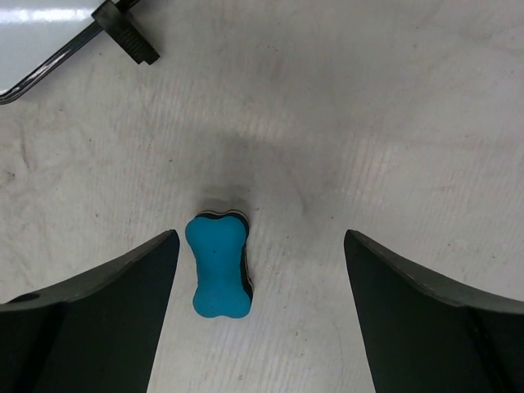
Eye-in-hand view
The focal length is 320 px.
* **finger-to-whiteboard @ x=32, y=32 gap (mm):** 164
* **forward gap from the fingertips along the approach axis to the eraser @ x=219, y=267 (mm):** 17
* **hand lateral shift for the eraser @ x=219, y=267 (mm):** 27 left
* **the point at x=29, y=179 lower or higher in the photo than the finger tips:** higher
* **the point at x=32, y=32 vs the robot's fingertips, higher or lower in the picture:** higher
